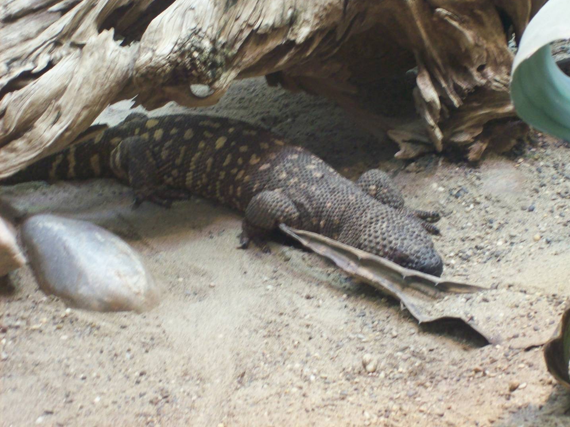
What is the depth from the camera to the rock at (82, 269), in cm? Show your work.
Opposite edges: (20, 230), (159, 300)
Actual size parallel to the image plane ≈ 14.2 cm
Apparent size = √((159 - 20)² + (300 - 230)²) = 156 px
Focal length ≈ 1990 px
Depth = focal length · actual size / apparent size = 1990 · 14.2 / 156 = 181.1 cm
